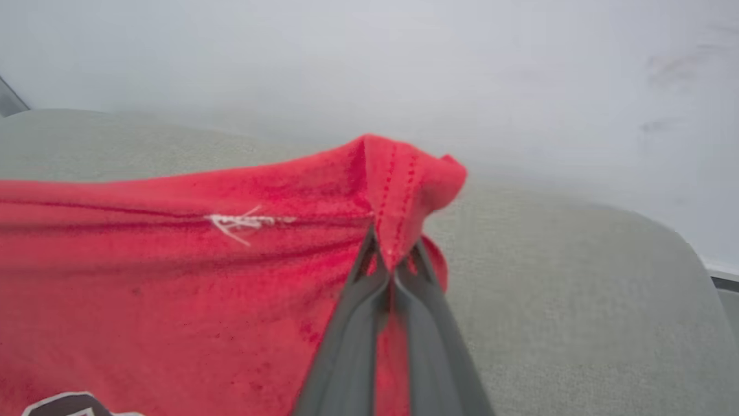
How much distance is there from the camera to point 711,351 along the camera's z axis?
278mm

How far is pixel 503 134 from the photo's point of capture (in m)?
0.559

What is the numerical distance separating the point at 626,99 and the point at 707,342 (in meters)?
0.335

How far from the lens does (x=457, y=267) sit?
33.6 centimetres

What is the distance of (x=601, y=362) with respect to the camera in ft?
0.894

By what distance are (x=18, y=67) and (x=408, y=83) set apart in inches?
37.26

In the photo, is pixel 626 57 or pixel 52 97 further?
pixel 52 97

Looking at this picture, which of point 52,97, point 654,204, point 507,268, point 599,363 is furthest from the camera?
point 52,97

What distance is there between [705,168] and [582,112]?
0.231 meters

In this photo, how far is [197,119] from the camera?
0.748m

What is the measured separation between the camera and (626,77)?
1.424ft

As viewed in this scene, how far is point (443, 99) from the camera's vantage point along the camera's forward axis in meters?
0.542

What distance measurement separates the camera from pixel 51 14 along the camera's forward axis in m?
0.636

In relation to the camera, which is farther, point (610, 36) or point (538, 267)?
point (610, 36)

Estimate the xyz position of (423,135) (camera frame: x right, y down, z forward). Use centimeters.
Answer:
(9.7, -13.2, 60.7)

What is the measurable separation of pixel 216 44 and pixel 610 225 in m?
0.653

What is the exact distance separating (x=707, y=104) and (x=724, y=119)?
0.041 metres

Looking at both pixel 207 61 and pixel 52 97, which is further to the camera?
pixel 52 97

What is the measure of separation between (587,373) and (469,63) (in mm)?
415

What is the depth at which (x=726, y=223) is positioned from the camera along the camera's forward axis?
1.836 feet

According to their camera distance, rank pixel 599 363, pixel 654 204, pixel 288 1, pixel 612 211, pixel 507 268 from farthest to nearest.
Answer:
pixel 654 204 > pixel 288 1 > pixel 612 211 > pixel 507 268 > pixel 599 363

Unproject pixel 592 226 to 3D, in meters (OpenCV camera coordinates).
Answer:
(0.256, 0.021, 0.371)

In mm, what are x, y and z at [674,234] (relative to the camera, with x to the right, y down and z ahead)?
(360, 31, 370)
